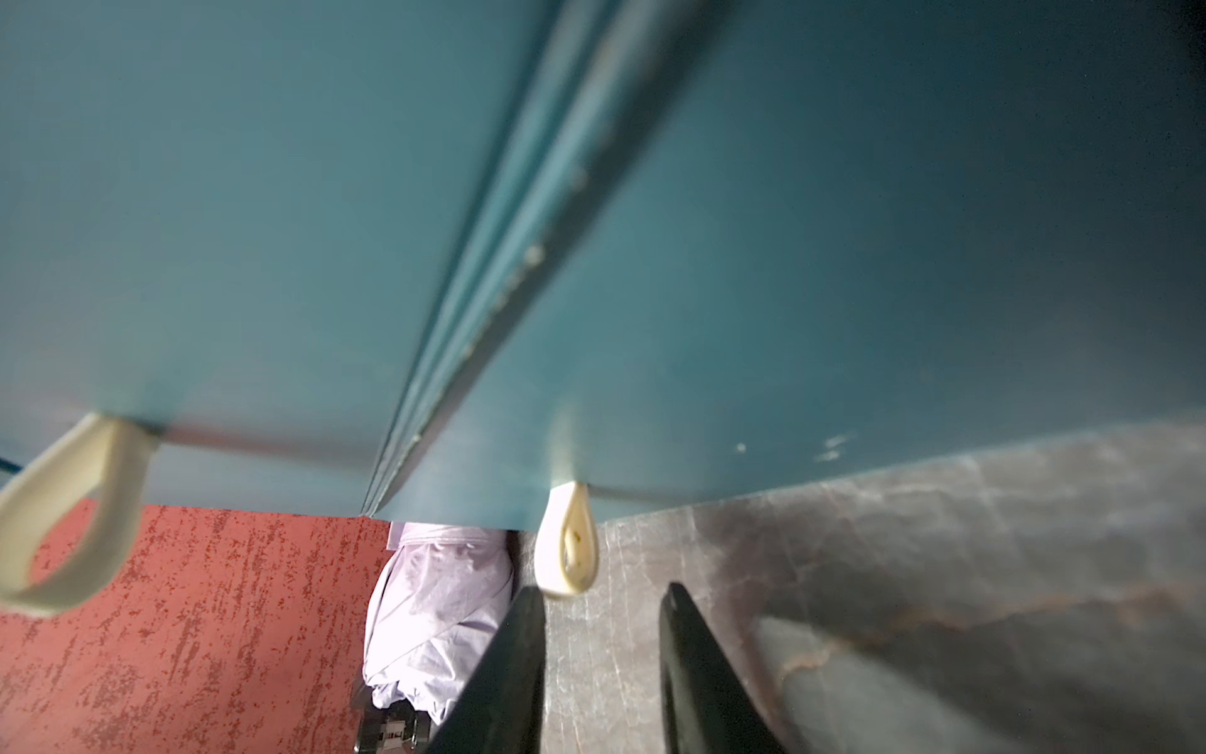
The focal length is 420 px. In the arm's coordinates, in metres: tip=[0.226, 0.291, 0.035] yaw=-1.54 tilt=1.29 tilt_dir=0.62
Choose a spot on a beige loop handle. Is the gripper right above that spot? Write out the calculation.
Beige loop handle: at (567, 540)
Spot straight below the gripper: (598, 610)
Gap right in the image ≈ 0.001 m
Gap up in the image ≈ 0.013 m
Image right, in the arm's axes = (cos(yaw), sin(yaw)) = (cos(-1.54), sin(-1.54)) = (0.031, -1.000)
Image up, in the arm's axes = (-sin(yaw), cos(yaw)) = (1.000, 0.031)
Move = gap right * image right + gap up * image up = 0.001 * (0.031, -1.000) + 0.013 * (1.000, 0.031) = (0.013, -0.001) m
New position = tip + move = (0.226, 0.291) + (0.013, -0.001) = (0.239, 0.290) m
Distance to move = sqrt(0.013^2 + (-0.001)^2) = 0.013 m
Lined up (within 0.02 m)? 0.013 < 0.02, so yes
